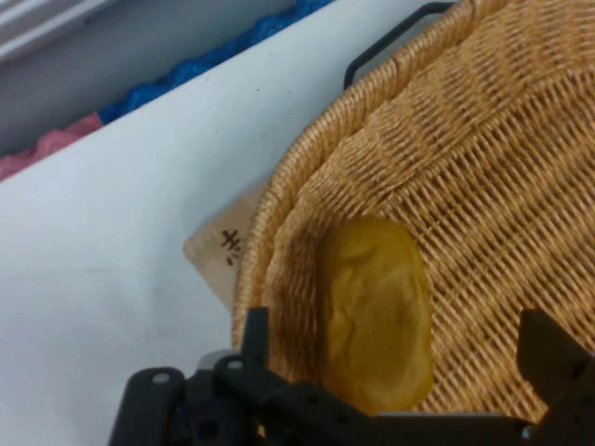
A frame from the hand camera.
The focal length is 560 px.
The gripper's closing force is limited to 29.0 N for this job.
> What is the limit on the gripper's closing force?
The closing force is limited to 29.0 N.
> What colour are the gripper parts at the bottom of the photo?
The gripper parts are black.
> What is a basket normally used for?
Holding or carrying things
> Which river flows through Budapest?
The Danube
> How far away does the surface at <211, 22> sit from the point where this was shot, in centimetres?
59.4 centimetres.
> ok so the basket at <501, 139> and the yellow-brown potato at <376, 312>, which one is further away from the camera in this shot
The basket, I'd say.
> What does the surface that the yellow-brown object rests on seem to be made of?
Woven wicker or a similar fibre
